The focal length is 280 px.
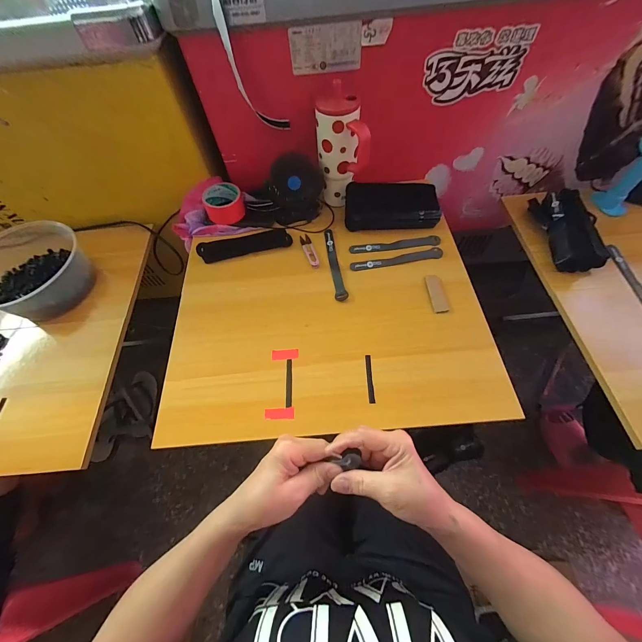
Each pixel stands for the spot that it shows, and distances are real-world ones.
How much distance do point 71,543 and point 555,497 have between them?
1.50 metres

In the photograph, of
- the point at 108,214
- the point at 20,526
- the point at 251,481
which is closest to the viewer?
the point at 251,481

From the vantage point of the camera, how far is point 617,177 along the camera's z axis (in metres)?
0.71

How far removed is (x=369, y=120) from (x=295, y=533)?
79.6 centimetres

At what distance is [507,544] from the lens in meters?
0.27

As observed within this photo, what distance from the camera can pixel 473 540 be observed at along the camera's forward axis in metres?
0.27

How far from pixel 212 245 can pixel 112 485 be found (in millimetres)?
940

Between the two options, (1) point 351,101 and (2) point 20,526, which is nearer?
(1) point 351,101

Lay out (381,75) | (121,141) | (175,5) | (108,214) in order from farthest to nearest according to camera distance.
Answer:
(108,214) → (121,141) → (381,75) → (175,5)

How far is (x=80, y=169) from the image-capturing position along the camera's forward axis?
681 millimetres

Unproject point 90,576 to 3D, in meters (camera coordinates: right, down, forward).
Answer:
(-0.516, 0.572, 0.631)

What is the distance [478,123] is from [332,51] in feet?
1.15

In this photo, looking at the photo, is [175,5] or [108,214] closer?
[175,5]

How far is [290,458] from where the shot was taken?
28.8 centimetres

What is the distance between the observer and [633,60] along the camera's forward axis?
521 millimetres

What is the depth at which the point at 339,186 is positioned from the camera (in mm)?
662

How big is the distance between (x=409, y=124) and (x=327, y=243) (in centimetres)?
30.8

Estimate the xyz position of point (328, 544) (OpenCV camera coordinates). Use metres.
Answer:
(0.012, 0.361, 0.457)

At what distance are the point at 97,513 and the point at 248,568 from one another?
84.9 centimetres

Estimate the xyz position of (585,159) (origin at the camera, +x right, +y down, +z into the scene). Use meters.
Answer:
(0.656, -0.401, 0.701)

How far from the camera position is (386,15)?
0.47 metres

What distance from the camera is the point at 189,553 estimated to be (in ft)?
0.93

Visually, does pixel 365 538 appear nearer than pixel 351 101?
Yes
